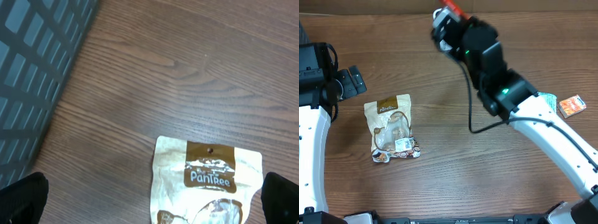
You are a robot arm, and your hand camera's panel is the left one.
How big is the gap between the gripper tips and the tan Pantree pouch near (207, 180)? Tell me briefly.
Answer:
I estimate 20.3 centimetres.
